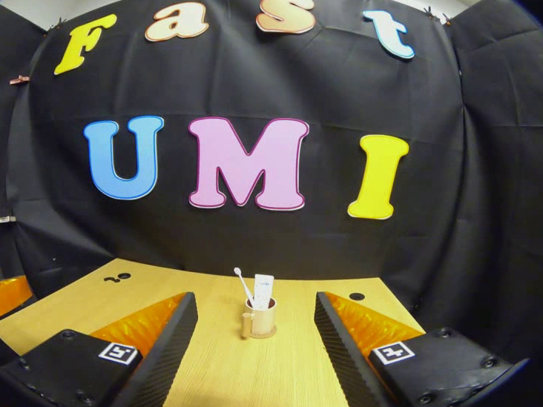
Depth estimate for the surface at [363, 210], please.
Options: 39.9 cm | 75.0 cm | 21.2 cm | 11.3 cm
75.0 cm
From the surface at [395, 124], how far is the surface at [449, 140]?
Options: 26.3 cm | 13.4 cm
26.3 cm
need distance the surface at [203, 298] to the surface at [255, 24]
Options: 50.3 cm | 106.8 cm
106.8 cm
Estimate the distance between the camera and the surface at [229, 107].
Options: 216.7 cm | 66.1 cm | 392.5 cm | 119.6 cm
66.1 cm
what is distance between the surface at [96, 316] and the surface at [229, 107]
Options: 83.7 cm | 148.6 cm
83.7 cm
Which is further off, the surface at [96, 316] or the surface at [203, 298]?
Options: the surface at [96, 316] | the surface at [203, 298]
the surface at [203, 298]
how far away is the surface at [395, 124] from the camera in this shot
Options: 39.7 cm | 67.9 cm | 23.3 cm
67.9 cm
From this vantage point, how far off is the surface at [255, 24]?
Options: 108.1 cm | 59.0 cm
59.0 cm
